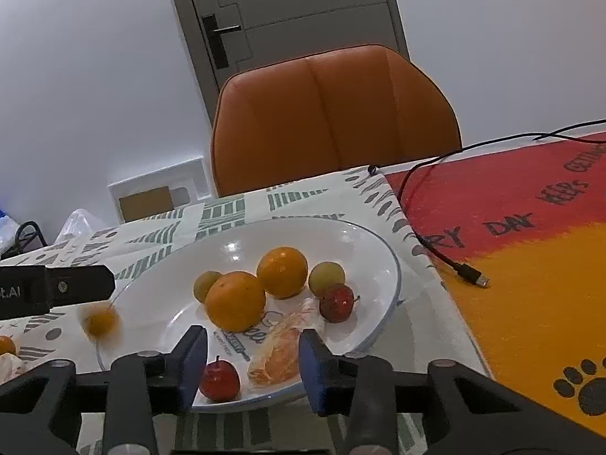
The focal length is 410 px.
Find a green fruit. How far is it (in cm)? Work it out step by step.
Pixel: (326, 275)
Endpoints: (309, 287), (341, 267)
Span in the image = sqrt((341 - 309)**2 + (287 - 267)**2) = 38 px
True span ~ 2.6 cm
Distance = focal length * true span / span in the image = 410 * 2.6 / 38 = 28.1 cm
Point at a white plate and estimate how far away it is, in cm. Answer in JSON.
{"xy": [157, 307], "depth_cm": 31.8}
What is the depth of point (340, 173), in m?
0.535
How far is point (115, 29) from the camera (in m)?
1.532
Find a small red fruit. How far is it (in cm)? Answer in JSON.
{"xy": [218, 385], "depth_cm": 21.6}
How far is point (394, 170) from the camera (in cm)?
51.1
